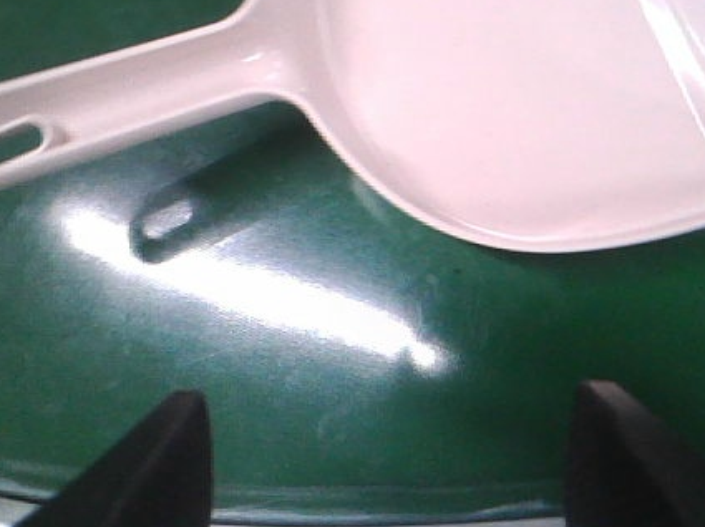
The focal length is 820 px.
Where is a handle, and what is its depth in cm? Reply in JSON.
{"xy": [90, 108], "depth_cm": 26.2}
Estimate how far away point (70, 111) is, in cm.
26.2
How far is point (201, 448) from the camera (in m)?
0.099
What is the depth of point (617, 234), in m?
0.307
